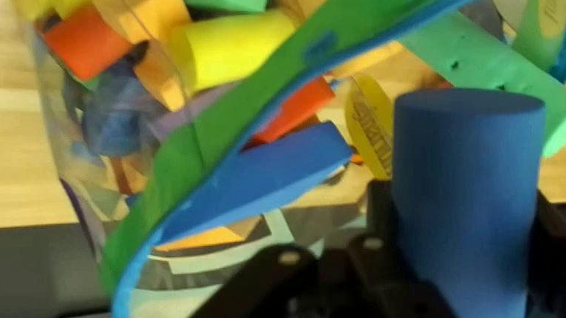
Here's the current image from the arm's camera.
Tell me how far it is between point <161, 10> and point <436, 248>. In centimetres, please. 25.3 centimetres.
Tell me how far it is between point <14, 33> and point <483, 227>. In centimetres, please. 45.8 centimetres.
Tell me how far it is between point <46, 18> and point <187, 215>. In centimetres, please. 16.1 centimetres.
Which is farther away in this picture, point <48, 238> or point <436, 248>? Point <48, 238>.
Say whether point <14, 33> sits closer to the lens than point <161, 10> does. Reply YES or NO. NO.
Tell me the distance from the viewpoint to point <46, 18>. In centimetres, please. 38.4 centimetres.
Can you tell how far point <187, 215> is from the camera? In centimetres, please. 35.8 centimetres.
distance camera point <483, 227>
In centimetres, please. 12.8 centimetres.
